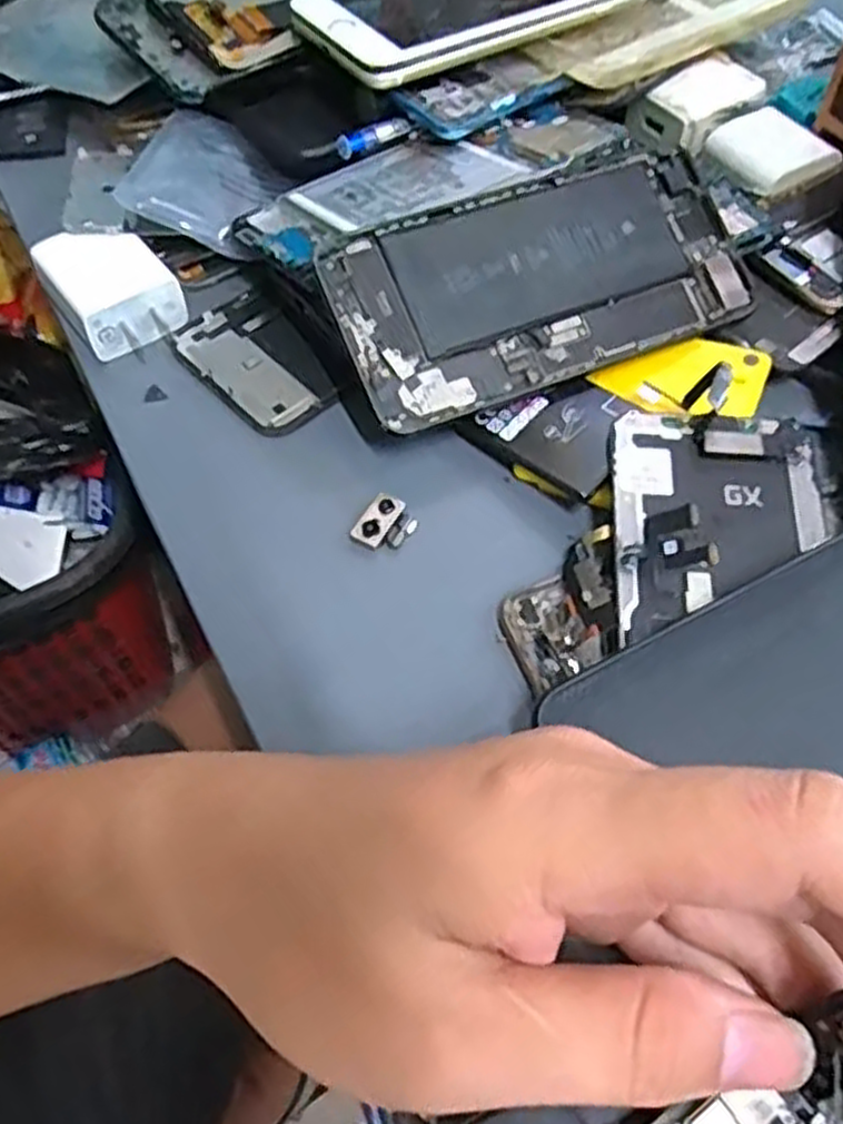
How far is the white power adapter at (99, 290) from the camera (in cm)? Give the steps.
Opposite edges: (64, 232), (133, 353)
Physical span ≈ 5.5 cm
Span in the image = sqrt((133 - 64)^2 + (353 - 232)^2) = 139 px
Focal length ≈ 860 px
Distance = focal length * physical span / span in the image = 860 * 5.5 / 139 = 34.0 cm
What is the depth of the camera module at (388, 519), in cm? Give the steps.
Opposite edges: (402, 501), (367, 548)
Physical span ≈ 2.0 cm
Span in the image = sqrt((402 - 367)^2 + (548 - 501)^2) = 59 px
Distance = focal length * physical span / span in the image = 860 * 2.0 / 59 = 29.2 cm
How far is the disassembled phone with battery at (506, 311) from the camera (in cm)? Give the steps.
Opposite edges: (346, 350), (718, 218)
Physical span ≈ 14.4 cm
Span in the image = sqrt((718 - 346)^2 + (350 - 218)^2) = 395 px
Distance = focal length * physical span / span in the image = 860 * 14.4 / 395 = 31.4 cm
